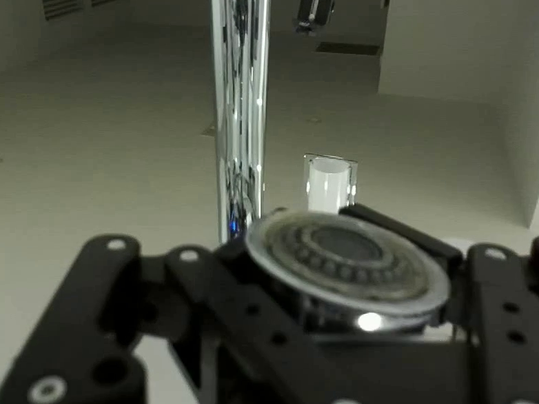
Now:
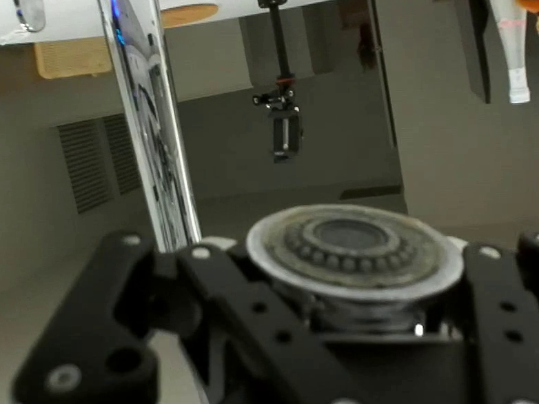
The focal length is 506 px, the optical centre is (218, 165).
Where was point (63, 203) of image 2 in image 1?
[30, 5]
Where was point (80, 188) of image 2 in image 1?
out of view
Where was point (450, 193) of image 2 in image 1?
[426, 65]
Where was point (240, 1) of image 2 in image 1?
out of view
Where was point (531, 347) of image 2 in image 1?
on the gripper
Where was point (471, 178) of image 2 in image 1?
[451, 53]
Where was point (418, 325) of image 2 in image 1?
on the gripper
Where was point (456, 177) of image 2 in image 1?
[436, 50]
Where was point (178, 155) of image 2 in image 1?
[263, 65]
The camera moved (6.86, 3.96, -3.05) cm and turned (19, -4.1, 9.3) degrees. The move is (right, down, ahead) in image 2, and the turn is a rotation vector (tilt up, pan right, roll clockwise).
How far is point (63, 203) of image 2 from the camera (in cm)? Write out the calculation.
Match in image 1: (30, 5)
Lens distortion: small
Corrected for the turn = (30, 5) rotated by (-19, 4.1, -9.3) degrees = (68, 206)
Shift in x = 68 - 63 = 5 px, too small to triangulate
Depth ≈ 645.9 cm
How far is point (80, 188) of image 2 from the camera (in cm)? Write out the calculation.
Match in image 1: out of view, so can't triangulate
Depth ≈ 683.4 cm
